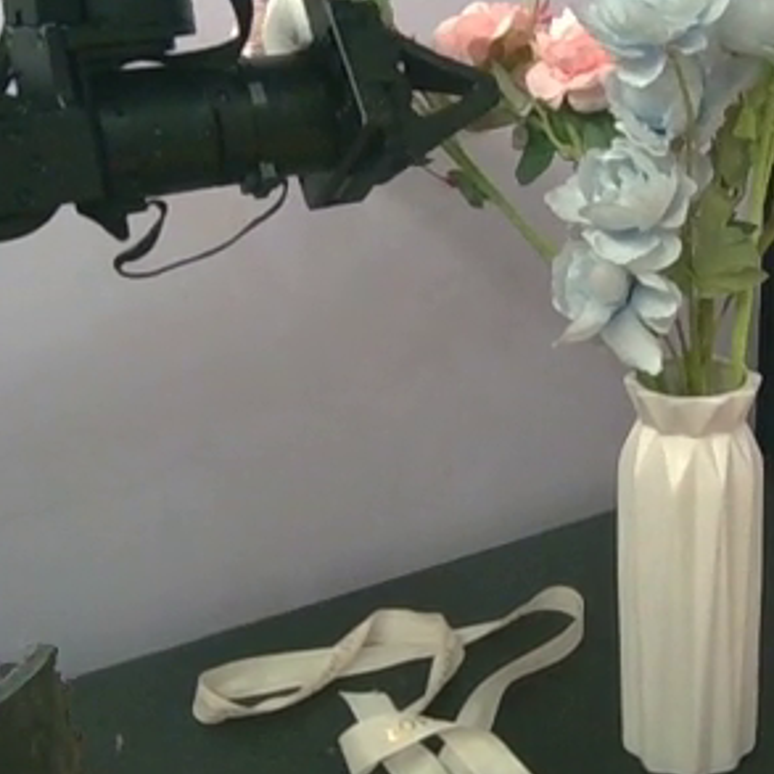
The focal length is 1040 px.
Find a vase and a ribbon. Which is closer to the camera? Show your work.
Vase: at (690, 468), depth ≈ 53.7 cm
Ribbon: at (387, 735), depth ≈ 61.4 cm
Depths: 53.7 < 61.4
Closer: vase
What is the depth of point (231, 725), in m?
0.664
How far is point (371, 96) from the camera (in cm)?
45.2
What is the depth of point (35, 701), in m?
0.088
